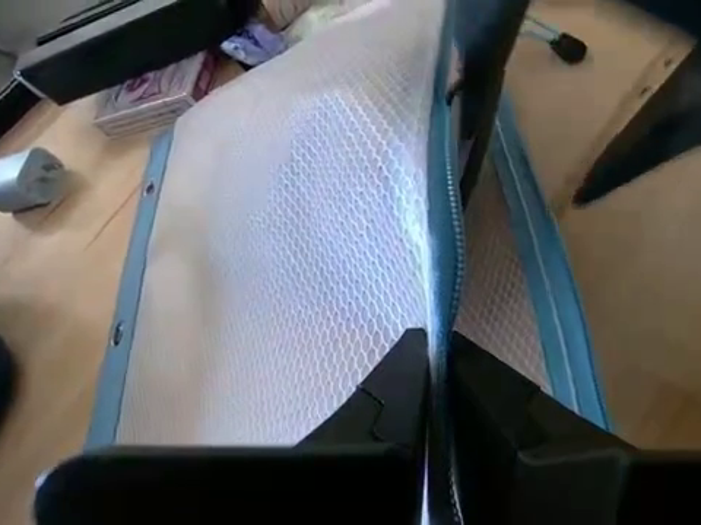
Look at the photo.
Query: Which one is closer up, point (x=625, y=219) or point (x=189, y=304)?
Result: point (x=625, y=219)
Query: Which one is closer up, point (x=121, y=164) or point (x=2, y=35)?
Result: point (x=121, y=164)
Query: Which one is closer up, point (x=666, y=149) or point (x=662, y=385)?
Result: point (x=666, y=149)
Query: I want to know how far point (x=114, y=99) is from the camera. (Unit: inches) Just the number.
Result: 15.0
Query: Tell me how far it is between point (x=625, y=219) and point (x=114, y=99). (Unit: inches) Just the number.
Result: 14.6
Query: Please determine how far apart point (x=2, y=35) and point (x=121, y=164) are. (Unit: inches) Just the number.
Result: 141.8
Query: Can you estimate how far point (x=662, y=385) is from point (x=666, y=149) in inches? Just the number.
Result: 3.3
